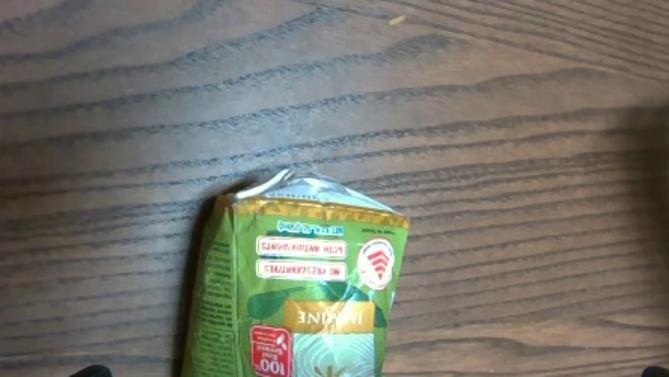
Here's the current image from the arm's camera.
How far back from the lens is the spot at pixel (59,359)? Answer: 150 mm.
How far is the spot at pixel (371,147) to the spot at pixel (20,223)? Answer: 117 mm.
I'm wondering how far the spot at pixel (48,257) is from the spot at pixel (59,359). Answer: 31 mm.
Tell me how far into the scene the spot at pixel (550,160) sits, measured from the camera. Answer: 222 mm.
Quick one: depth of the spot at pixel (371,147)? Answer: 189 mm.
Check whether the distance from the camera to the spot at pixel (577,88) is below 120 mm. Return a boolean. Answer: False
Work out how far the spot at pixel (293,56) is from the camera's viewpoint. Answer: 179 mm.
